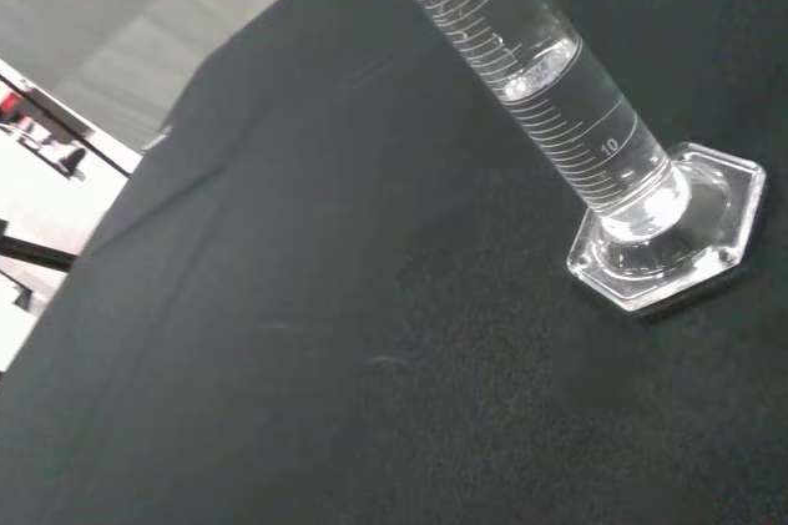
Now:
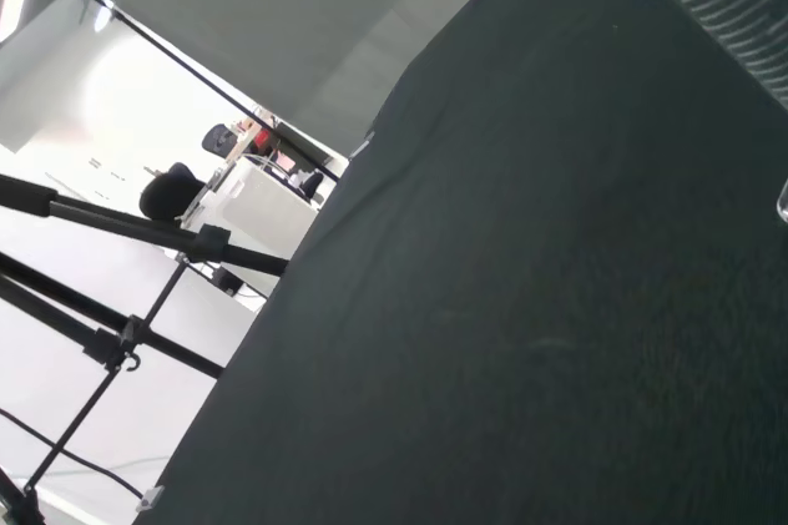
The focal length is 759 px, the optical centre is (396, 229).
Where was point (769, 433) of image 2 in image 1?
[564, 435]
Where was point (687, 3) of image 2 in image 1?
[521, 119]
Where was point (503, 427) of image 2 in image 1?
[345, 432]
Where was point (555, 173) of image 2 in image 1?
[378, 203]
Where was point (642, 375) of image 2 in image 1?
[466, 389]
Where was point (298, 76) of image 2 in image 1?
[64, 46]
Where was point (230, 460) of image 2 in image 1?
[30, 469]
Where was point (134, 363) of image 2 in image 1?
out of view
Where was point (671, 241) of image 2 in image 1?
[484, 277]
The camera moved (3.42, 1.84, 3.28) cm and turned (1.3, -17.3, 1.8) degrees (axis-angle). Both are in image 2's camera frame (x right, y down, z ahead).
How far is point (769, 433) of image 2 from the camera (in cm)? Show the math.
Same point in image 1: (564, 435)
Lens distortion: small
Without the rotation = (564, 435) rotated by (-1.3, 17.3, -1.8) degrees = (841, 471)
Disparity in x = 841 - 769 = 72 px
Pixels from centre = 841 - 396 = 445 px
Depth = (focal length * move right - pixels from centre * move ahead) / disparity = (759 * 3.42 - 445 * 3.28) / 72 = (2595.78 - 1459.6) / 72 = 1136.18 / 72 = 15.8 cm
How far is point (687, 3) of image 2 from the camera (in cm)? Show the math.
Same point in image 1: (521, 119)
Lens distortion: small
Without the rotation = (521, 119) rotated by (-1.3, 17.3, -1.8) degrees = (772, 118)
Disparity in y = 118 - 3 = 115 px
Pixels from centre = 118 - 229 = -111 px
Depth = (focal length * move down - pixels from centre * move ahead) / disparity = (759 * 1.84 - (-111) * 3.28) / 115 = (1396.56 - (-364.08)) / 115 = 1760.64 / 115 = 15.3 cm
